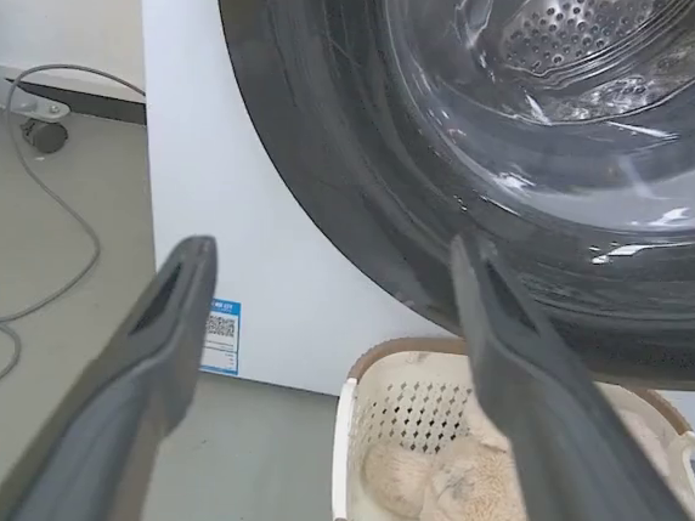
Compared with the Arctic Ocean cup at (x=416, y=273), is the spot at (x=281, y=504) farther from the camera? Can't see any Arctic Ocean cup.
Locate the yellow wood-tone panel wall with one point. Not in this picture.
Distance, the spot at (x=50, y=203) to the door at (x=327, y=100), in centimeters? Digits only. 64.6
